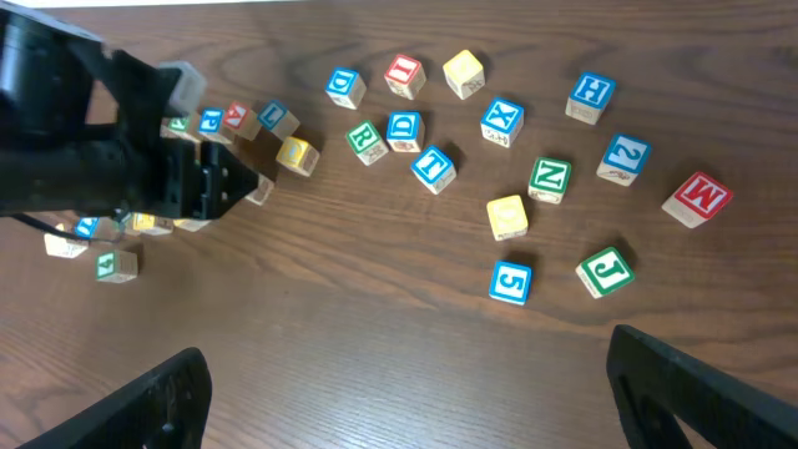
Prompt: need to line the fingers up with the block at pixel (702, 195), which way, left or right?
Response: right

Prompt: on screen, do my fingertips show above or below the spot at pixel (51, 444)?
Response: above

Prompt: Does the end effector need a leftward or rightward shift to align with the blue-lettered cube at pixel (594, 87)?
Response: right

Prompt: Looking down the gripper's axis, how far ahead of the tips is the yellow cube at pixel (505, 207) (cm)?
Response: 25.8 cm

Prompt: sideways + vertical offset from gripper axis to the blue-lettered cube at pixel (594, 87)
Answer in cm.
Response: right: 17.7 cm, up: 3.1 cm

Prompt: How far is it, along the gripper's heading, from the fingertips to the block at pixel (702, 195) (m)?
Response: 0.227 m

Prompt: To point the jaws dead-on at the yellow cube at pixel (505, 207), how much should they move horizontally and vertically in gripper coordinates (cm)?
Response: right: 9.5 cm, down: 6.5 cm

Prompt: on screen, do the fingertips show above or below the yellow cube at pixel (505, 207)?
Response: below

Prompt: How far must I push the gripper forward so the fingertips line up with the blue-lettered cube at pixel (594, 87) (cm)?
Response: 31.0 cm

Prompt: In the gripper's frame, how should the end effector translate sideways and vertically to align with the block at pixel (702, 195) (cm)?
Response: right: 24.1 cm, down: 4.1 cm

